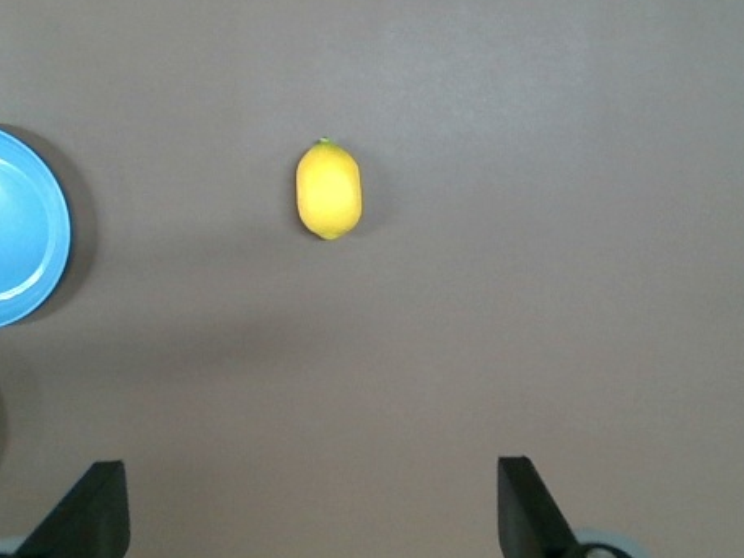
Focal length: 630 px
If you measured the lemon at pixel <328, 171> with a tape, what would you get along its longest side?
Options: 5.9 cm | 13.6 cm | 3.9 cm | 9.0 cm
9.0 cm
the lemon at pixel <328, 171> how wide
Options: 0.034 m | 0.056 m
0.056 m
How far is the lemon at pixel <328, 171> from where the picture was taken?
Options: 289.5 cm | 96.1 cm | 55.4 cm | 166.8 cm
55.4 cm
